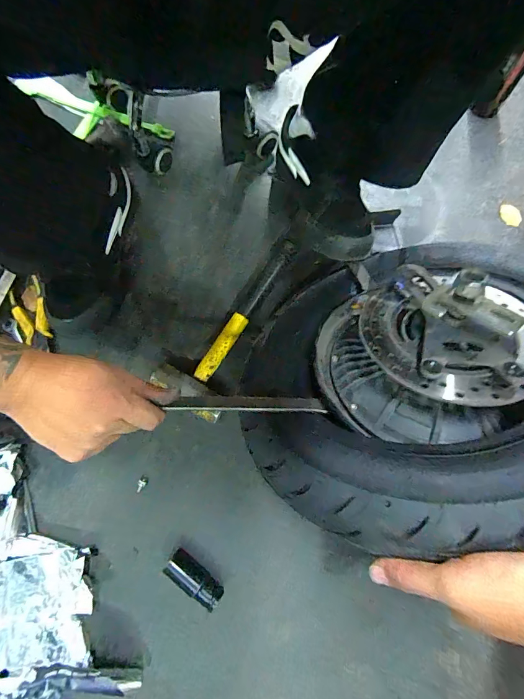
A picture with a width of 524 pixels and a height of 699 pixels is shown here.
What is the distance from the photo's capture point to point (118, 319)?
0.570m

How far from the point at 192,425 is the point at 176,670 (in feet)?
0.966

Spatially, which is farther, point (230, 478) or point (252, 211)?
point (252, 211)

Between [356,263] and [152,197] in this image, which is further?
[152,197]

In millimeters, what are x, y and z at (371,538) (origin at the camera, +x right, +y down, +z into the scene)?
(84, 145, 277)

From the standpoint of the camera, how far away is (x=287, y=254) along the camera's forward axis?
0.568 m

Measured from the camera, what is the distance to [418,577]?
26.0cm

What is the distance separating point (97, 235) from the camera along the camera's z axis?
53.1 centimetres

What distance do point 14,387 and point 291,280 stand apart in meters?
0.372

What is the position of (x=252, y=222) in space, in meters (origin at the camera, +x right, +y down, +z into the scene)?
(-0.017, -0.218, 0.618)

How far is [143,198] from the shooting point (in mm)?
611

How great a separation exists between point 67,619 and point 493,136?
101.6 centimetres

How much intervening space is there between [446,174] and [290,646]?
0.776 meters

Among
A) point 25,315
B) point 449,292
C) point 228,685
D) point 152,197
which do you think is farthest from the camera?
point 152,197

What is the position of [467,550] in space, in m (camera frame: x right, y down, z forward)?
(0.143, 0.140, 0.250)

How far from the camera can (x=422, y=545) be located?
10.32 inches

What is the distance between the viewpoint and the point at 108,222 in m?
0.537

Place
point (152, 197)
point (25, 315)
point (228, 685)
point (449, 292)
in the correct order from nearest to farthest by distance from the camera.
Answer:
point (449, 292)
point (228, 685)
point (25, 315)
point (152, 197)

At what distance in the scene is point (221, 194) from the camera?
0.637m

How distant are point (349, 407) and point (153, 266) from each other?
1.324 feet

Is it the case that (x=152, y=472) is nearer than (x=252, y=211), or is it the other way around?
(x=152, y=472)

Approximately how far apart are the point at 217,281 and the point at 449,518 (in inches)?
18.32

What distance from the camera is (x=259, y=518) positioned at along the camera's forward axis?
0.494 metres
